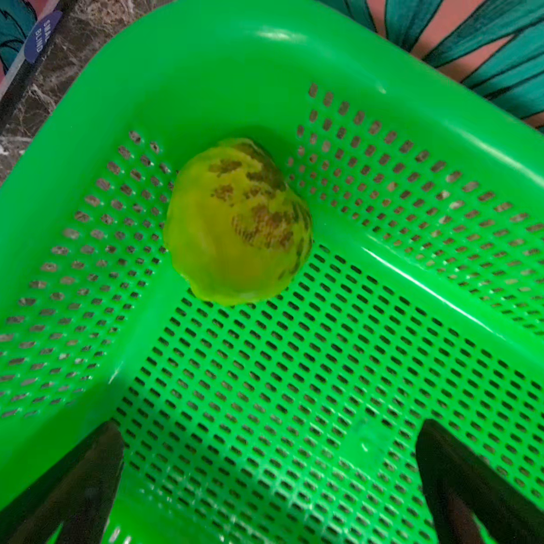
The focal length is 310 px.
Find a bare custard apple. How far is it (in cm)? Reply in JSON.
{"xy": [238, 221], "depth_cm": 12.8}
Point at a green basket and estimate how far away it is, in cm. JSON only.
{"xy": [263, 71], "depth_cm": 12.6}
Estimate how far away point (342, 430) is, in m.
0.181
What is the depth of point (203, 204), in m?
0.128
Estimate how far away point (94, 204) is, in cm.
12.7
